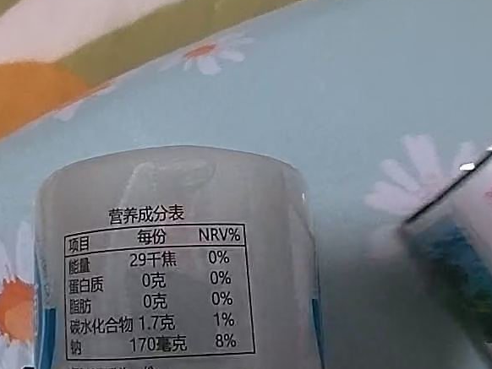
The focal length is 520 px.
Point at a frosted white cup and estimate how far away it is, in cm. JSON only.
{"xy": [178, 350], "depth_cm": 8.2}
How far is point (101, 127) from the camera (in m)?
0.174
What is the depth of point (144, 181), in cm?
8.9
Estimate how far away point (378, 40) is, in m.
0.186
